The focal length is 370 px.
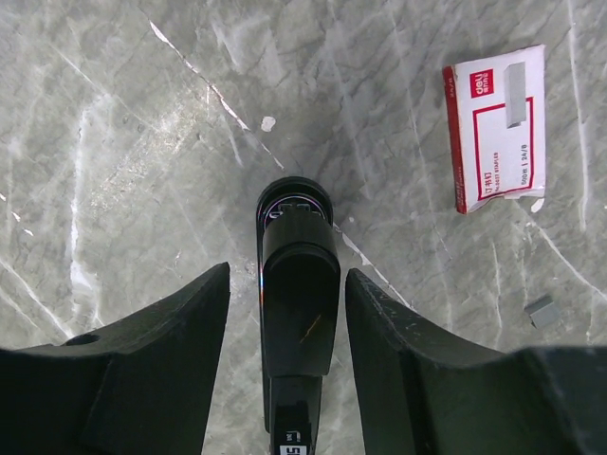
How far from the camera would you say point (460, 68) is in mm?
153

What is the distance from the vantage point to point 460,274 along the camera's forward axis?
0.655 feet

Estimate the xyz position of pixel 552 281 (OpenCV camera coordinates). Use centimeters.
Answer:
(14.0, 2.9, 20.5)

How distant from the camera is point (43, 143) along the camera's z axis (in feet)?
0.533

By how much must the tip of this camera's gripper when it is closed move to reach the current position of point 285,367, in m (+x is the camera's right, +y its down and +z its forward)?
(0.000, 0.034, -0.009)

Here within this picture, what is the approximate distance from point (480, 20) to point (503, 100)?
35 millimetres

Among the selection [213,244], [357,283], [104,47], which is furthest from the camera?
[213,244]

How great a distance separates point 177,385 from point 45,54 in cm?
14.7

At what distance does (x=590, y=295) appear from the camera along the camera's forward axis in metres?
0.210

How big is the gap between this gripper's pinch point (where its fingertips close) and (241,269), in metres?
0.048

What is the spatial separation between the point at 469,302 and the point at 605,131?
0.107 m

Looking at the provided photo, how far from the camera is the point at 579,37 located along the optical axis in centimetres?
16.3

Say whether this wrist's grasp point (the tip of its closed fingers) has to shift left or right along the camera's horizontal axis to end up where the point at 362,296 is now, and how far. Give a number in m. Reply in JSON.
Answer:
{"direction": "right", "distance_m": 0.024}

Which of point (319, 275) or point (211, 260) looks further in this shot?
point (211, 260)

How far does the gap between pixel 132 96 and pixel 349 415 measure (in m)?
0.213

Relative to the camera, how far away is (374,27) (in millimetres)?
156

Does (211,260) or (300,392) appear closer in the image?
(300,392)

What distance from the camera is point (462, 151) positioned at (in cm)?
16.6

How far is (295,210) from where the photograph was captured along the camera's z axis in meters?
0.142

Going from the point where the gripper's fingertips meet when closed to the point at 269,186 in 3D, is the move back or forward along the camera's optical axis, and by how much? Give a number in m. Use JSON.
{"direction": "forward", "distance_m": 0.023}

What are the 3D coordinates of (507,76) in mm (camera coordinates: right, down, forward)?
(87, -65, 155)

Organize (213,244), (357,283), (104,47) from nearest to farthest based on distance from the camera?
1. (357,283)
2. (104,47)
3. (213,244)

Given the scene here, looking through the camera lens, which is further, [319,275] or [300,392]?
[300,392]

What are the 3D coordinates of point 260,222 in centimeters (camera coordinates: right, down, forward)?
(-1.8, -0.3, 15.7)

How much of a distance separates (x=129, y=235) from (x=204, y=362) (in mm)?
96

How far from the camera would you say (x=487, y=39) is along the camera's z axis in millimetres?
160

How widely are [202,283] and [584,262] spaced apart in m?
0.205
